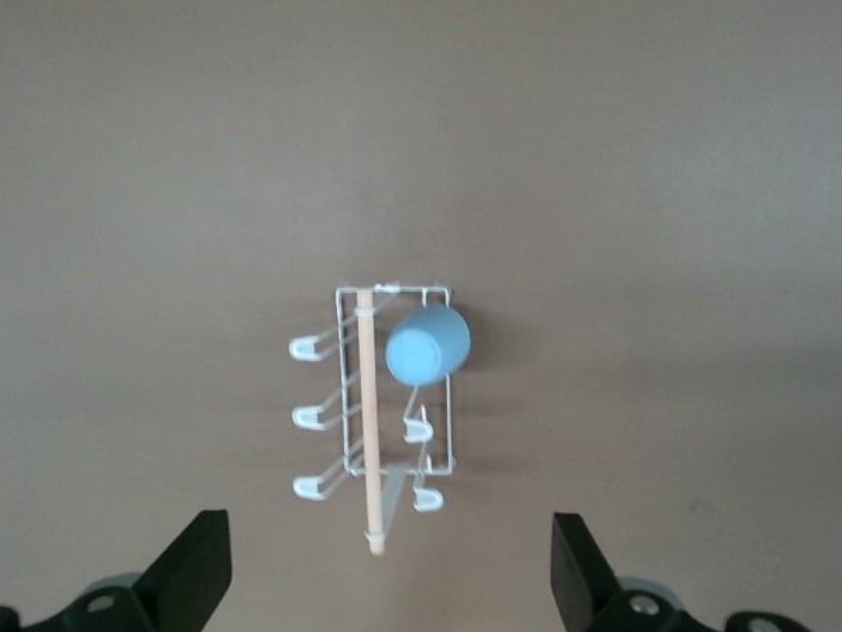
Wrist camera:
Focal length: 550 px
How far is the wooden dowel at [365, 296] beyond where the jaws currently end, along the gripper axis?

The wooden dowel at [365, 296]: 0.322 m.

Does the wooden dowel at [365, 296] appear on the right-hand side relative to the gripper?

no

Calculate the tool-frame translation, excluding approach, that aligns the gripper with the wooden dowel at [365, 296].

It's 0.042 m left and 0.071 m up.

